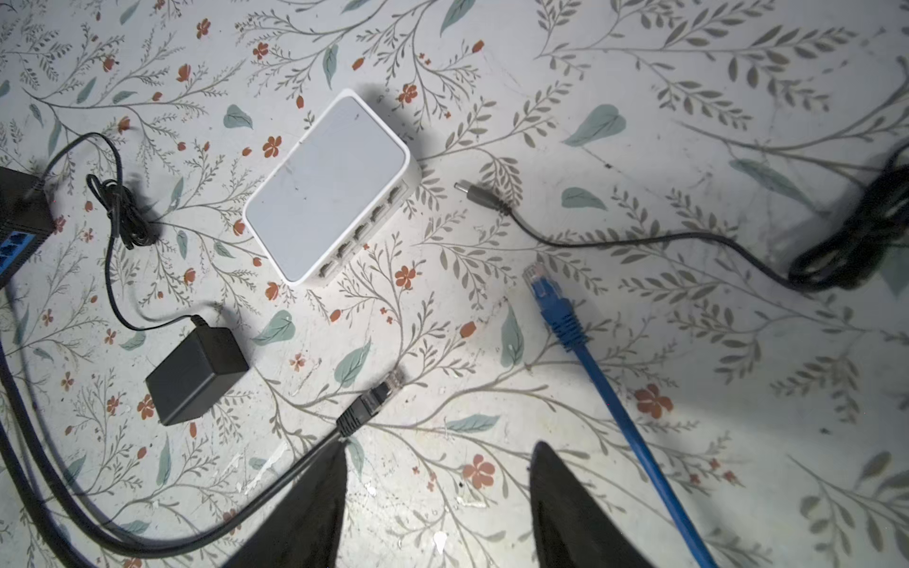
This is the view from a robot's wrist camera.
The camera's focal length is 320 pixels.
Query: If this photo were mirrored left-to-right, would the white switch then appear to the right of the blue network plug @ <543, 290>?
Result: Yes
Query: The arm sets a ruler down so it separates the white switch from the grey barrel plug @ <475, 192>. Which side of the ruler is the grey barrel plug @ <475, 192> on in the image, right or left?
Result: Right
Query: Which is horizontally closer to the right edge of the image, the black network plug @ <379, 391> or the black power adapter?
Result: The black network plug
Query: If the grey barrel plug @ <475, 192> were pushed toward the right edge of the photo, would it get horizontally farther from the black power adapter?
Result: Yes
